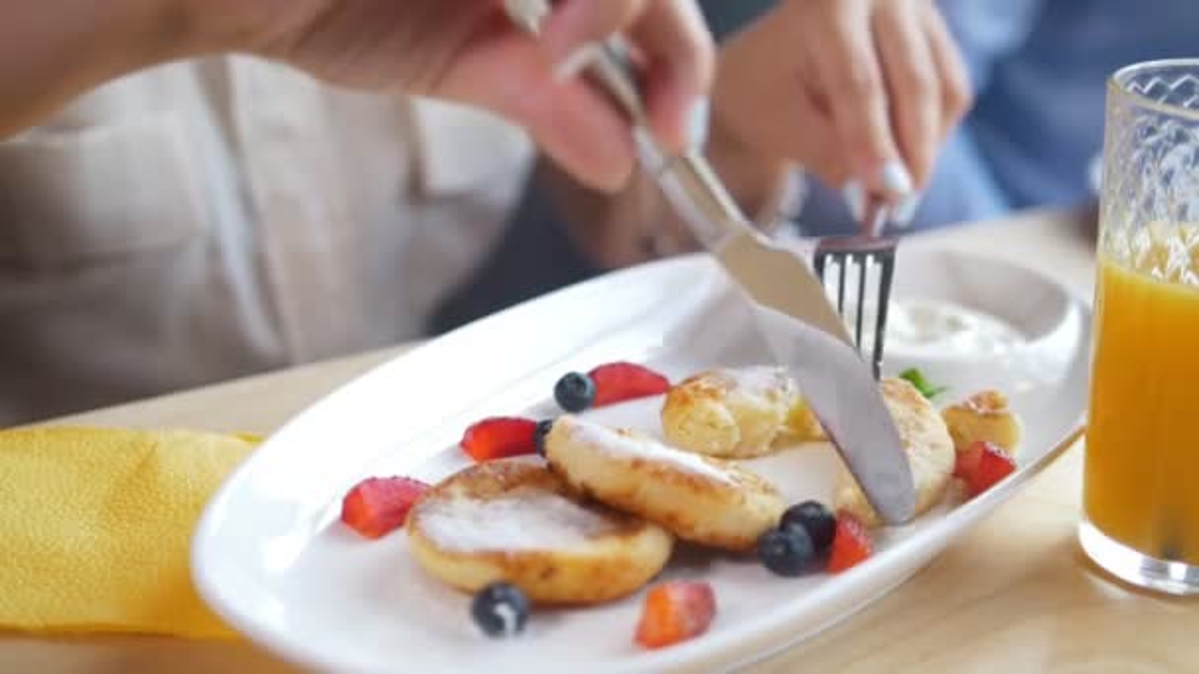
How far away does the metal fork sit from the point where this was shot?
66.1 cm

I'd like to know the width of the knife handle at (663, 166).
1.7 cm

Before I do anything, I need to know how wide the knife blade is.
1.9 cm

Tell me the width of the metal fork in the real world.
2.1 cm

